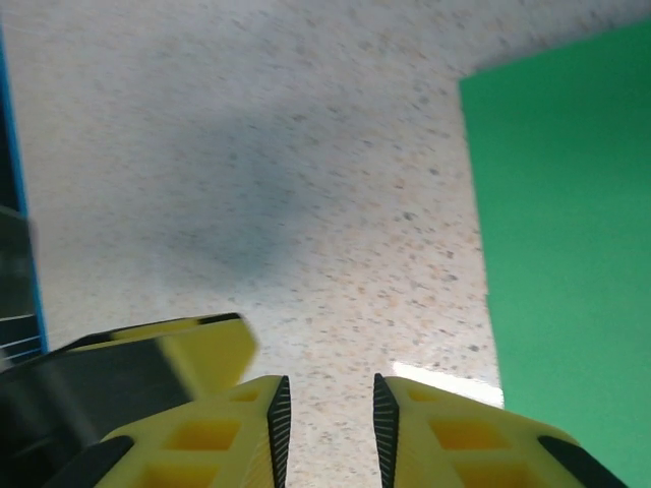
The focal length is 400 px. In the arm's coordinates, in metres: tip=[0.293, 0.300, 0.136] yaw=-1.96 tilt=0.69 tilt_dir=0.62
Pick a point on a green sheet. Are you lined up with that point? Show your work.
Green sheet: pixel (559, 119)
Spot straight below the gripper: (478, 292)
Gap right in the image ≈ 0.032 m
Gap up in the image ≈ 0.078 m
Image right, in the arm's axes = (cos(yaw), sin(yaw)) = (cos(-1.96), sin(-1.96)) = (-0.379, -0.925)
Image up, in the arm's axes = (-sin(yaw), cos(yaw)) = (0.925, -0.379)
Move = gap right × image right + gap up × image up = 0.032 × (-0.379, -0.925) + 0.078 × (0.925, -0.379) = (0.060, -0.059) m
Goal = tip + move = (0.293, 0.300) + (0.060, -0.059) = (0.353, 0.241) m
Distance to move = √(0.060² + (-0.059)²) = 0.084 m
Lined up (within 0.02 m)? 0.084 ≥ 0.02, so no
